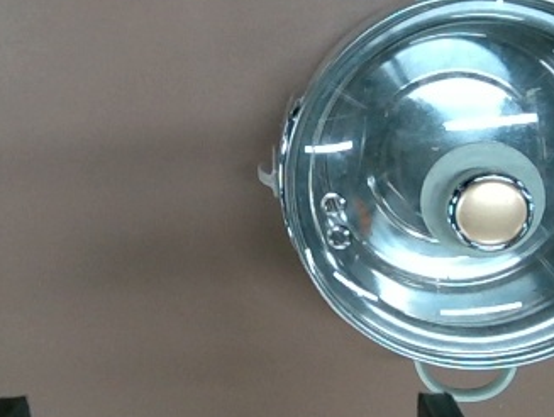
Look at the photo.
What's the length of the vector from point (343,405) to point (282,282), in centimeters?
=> approx 12.7 centimeters
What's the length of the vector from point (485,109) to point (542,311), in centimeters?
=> approx 15.4 centimeters
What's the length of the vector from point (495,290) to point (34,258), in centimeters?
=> approx 40.1 centimeters
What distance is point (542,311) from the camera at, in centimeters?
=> The depth is 45.3 centimeters.
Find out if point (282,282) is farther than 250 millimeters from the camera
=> Yes
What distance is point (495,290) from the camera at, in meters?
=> 0.485 meters, roughly.
